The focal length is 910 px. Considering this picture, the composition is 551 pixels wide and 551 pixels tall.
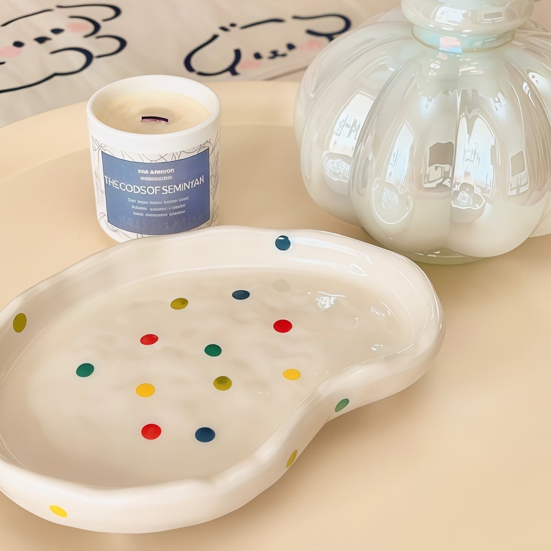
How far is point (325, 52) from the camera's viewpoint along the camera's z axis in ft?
1.93

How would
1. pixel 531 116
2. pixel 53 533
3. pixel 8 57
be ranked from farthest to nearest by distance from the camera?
pixel 8 57, pixel 531 116, pixel 53 533

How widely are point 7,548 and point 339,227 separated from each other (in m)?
0.31

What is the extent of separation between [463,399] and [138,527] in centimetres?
20

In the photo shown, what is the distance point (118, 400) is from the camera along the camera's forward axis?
1.54ft

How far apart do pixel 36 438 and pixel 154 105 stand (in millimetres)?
241

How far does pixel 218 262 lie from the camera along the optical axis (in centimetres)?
56

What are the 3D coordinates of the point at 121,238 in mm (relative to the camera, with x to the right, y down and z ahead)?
(-102, -24, 597)

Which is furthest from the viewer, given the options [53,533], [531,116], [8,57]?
[8,57]

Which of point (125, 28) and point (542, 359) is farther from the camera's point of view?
point (125, 28)

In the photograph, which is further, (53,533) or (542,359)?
(542,359)

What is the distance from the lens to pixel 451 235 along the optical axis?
562mm

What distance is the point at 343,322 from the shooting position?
53 cm

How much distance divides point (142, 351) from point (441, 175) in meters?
0.20

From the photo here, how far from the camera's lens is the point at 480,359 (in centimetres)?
55

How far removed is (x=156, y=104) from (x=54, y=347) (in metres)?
0.18

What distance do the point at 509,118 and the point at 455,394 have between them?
0.52ft

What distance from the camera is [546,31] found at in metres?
0.58

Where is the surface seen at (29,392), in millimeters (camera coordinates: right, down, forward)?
(-128, 61, 476)

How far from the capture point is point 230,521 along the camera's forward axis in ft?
1.49

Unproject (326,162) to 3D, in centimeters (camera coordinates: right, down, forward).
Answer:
(3, -7, 57)

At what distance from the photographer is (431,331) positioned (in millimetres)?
496

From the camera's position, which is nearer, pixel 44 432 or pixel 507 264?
pixel 44 432
